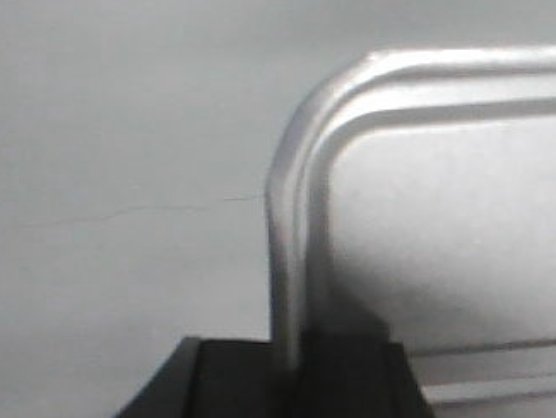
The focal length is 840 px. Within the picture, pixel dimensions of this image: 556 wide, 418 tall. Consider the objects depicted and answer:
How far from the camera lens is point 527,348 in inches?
5.13

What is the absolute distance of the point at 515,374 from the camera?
0.431 ft

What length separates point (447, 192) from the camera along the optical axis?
0.12m

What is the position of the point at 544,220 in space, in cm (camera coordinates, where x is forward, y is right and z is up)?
(12.8, 4.0, -0.2)

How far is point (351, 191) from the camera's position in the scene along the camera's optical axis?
0.397 ft

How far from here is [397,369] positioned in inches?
4.26

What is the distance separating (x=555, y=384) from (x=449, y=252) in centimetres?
3.0

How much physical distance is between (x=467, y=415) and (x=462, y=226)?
1.24 inches

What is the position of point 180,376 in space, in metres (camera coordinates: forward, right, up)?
(0.105, -0.012, -0.021)

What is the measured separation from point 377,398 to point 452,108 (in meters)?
0.04

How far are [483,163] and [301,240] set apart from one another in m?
0.03

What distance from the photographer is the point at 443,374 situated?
0.420 ft

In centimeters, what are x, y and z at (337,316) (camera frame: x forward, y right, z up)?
(12.2, 0.9, -1.6)

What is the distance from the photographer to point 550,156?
127mm

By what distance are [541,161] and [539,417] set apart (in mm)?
42

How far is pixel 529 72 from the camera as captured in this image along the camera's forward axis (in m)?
0.12

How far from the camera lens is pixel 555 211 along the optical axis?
5.03 inches

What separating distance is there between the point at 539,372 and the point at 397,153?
0.04 metres
